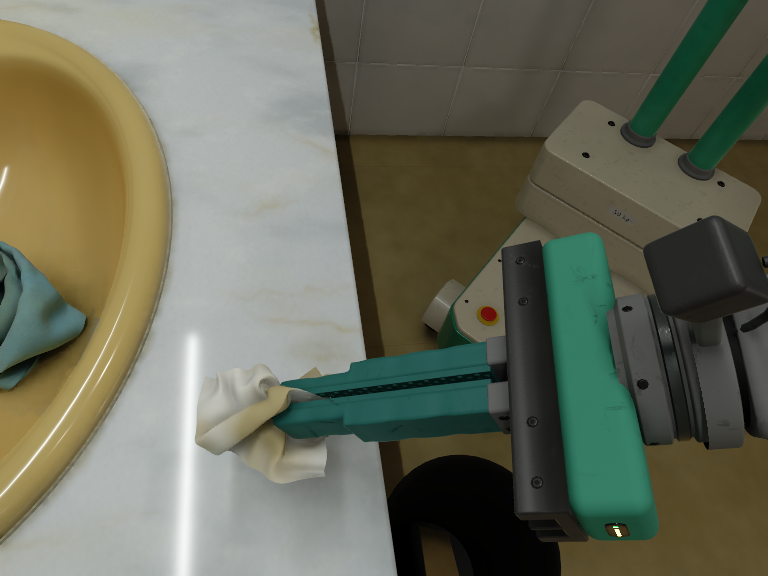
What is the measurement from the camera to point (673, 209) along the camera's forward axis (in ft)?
3.71

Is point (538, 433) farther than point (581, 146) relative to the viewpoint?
No

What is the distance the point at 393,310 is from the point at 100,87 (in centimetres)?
95.6

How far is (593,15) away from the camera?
1.50 metres

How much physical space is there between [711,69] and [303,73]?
5.361 ft

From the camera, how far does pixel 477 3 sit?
56.15 inches

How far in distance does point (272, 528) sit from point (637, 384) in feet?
0.78

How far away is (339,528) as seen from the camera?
13.74 inches

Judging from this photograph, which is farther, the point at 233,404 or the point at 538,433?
the point at 233,404

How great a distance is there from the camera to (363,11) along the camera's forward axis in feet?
4.60

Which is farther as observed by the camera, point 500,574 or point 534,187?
point 534,187

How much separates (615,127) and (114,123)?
1093 millimetres

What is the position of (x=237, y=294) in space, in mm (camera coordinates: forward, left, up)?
(432, 113, -5)

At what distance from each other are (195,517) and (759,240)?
1915 mm

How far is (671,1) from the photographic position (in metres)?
1.50

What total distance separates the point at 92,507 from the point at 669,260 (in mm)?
341

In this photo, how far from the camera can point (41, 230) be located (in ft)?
1.88

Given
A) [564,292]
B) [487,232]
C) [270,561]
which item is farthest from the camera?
[487,232]

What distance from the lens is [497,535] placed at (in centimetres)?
97.7

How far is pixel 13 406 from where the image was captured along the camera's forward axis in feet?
1.53

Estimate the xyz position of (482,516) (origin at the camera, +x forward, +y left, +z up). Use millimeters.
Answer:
(994, -176, -407)

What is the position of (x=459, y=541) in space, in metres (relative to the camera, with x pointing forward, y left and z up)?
(1.110, -0.150, -0.505)

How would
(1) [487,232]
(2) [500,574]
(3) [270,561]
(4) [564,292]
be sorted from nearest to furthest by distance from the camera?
(4) [564,292]
(3) [270,561]
(2) [500,574]
(1) [487,232]
